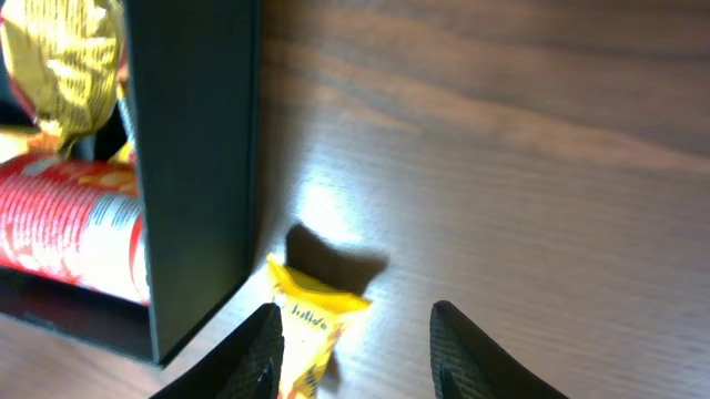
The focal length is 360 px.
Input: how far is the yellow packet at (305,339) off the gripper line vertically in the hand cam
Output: down by 0.082m
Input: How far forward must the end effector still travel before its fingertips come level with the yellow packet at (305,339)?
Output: 0.075m
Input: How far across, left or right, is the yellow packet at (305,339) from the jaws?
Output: left by 0.026m
